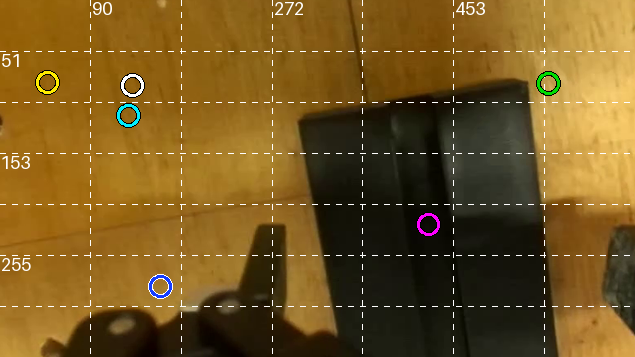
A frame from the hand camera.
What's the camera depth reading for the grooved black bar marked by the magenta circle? Around 16.8 centimetres.
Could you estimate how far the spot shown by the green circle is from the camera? Around 17.2 centimetres.
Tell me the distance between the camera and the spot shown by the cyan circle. Around 18.7 centimetres.
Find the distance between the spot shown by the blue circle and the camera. Around 20.0 centimetres.
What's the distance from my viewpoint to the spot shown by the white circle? Around 18.4 centimetres.
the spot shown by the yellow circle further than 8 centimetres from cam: Yes.
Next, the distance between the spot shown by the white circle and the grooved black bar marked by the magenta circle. Around 9.8 centimetres.
